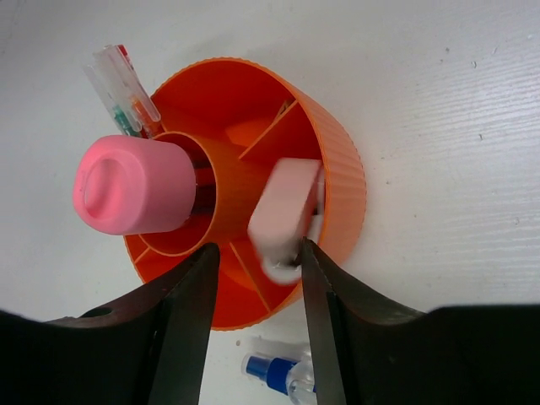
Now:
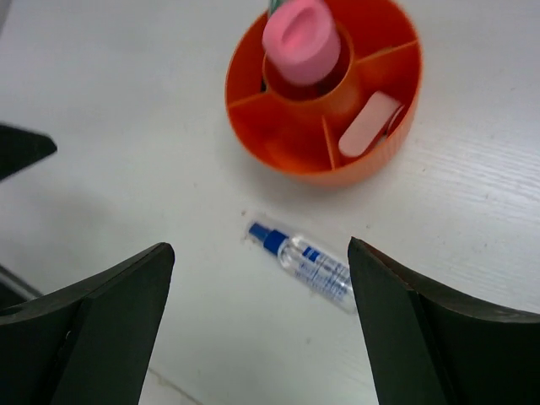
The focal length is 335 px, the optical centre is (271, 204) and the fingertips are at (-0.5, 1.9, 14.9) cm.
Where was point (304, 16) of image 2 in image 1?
[113, 168]
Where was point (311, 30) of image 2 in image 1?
[125, 183]
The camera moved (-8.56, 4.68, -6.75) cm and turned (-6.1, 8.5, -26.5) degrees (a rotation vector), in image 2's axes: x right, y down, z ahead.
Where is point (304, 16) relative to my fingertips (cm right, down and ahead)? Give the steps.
Same point in image 1: (113, 168)
Lens distortion: small
Corrected for the turn = (113, 168) rotated by (6.1, -8.5, 26.5) degrees = (89, 41)
Parallax in x = 89 − 304 = -215 px
Pixels from centre = 89 − 271 = -182 px
Depth = (focal length × move right − pixels from centre × move ahead) ÷ parallax = (335 × (-8.56) − (-182) × (-6.75)) ÷ (-215) = (-2867.6 − 1228.5) ÷ (-215) = -4096.1 ÷ (-215) = 19.1 cm
Right of the camera ≈ 1.9 cm
Down from the camera ≈ -10.9 cm
Offset = (right, down, depth) − fingertips = (1.9, -10.9, 19.1) − (-0.5, 1.9, 14.9) = (2.4, -12.8, 4.2) cm
Would the fingertips close on that exact spot? no
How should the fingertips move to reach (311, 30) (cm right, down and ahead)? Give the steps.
Same point in image 1: (125, 183)
Lens distortion: small
Corrected for the turn = (125, 183) rotated by (6.1, -8.5, 26.5) degrees = (95, 63)
Parallax in x = 95 − 311 = -216 px
Pixels from centre = 95 − 271 = -176 px
Depth = (focal length × move right − pixels from centre × move ahead) ÷ parallax = (335 × (-8.56) − (-176) × (-6.75)) ÷ (-216) = (-2867.6 − 1188) ÷ (-216) = -4055.6 ÷ (-216) = 18.8 cm
Right of the camera = (x − centre x) × depth ÷ focal length = (311 − 271) × 18.8 ÷ 335 = 2.2 cm
Down from the camera = (y − centre y) × depth ÷ focal length = (30 − 204) × 18.8 ÷ 335 = -9.8 cm
Offset = (right, down, depth) − fingertips = (2.2, -9.8, 18.8) − (-0.5, 1.9, 14.9) = (2.7, -11.7, 3.9) cm
Would the fingertips close on that exact spot? no
